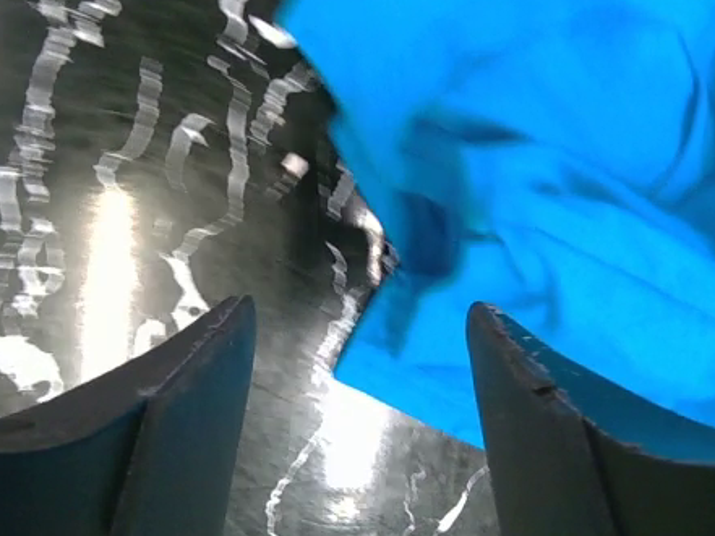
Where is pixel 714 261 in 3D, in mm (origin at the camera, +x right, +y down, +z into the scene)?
(130, -2, 227)

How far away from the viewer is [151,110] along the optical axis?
228 mm

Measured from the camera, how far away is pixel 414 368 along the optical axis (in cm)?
23.3

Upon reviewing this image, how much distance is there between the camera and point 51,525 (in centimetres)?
5.8

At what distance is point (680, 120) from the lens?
0.730 ft

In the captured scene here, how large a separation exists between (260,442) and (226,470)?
0.128 metres

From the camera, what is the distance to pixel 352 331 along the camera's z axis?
0.249 meters

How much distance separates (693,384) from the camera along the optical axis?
218 millimetres

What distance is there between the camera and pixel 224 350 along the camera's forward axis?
0.121 meters

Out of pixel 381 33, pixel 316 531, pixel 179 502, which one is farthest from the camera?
pixel 316 531

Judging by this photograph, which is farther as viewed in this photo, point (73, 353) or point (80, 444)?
point (73, 353)

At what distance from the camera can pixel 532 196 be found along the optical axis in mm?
217

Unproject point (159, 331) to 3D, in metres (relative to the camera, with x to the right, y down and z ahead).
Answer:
(-0.074, 0.023, 0.239)

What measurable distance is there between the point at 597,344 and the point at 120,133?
18.5 cm

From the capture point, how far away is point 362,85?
8.32 inches

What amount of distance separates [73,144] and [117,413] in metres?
0.173

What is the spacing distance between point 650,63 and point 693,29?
19 millimetres

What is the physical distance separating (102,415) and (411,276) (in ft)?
0.540

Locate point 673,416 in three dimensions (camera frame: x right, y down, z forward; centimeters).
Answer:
(4.3, 2.0, 8.5)

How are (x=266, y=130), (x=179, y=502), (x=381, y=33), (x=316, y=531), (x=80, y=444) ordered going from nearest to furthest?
(x=80, y=444) → (x=179, y=502) → (x=381, y=33) → (x=266, y=130) → (x=316, y=531)

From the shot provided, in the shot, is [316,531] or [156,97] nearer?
[156,97]

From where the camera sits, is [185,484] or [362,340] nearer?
[185,484]

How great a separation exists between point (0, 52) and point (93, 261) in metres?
0.080
